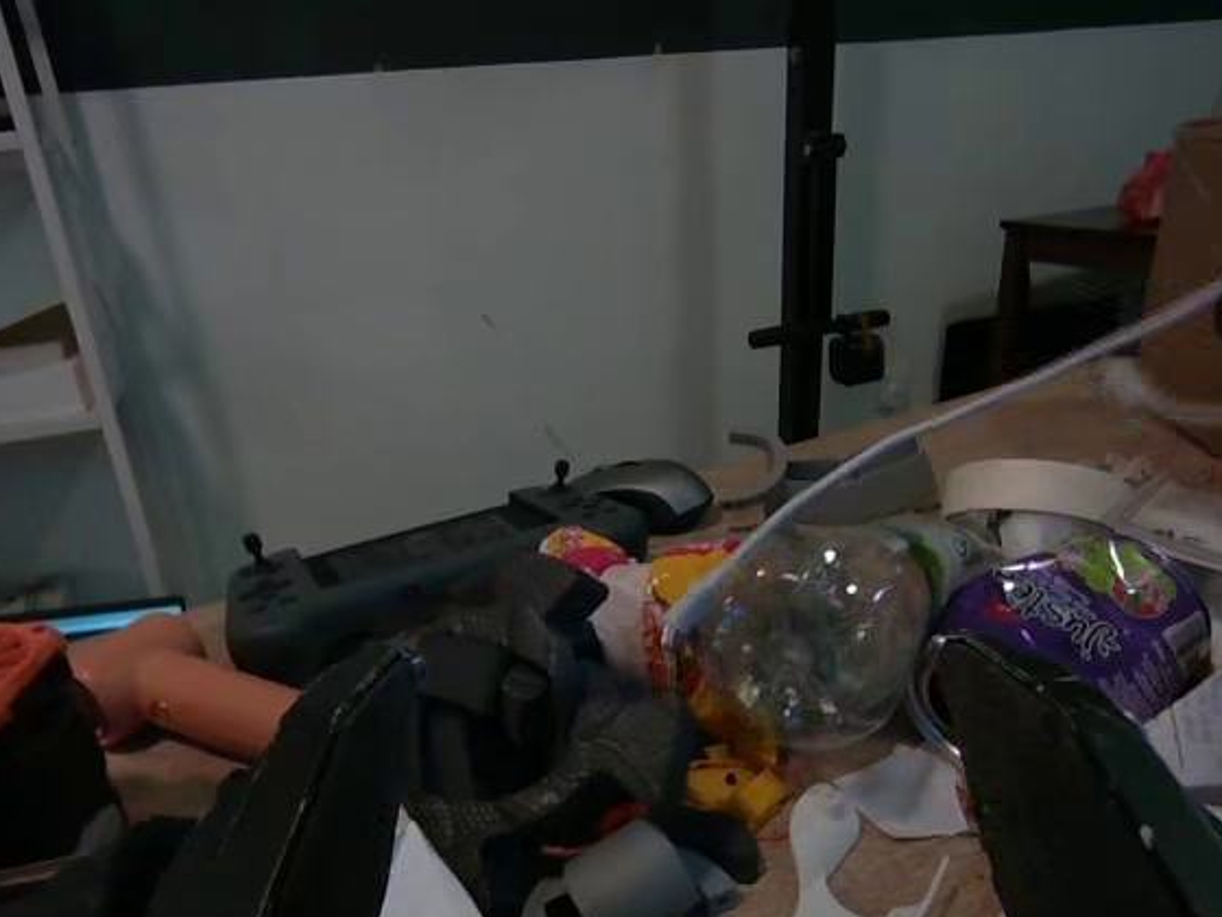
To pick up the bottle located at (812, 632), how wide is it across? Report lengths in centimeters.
~5.9 cm
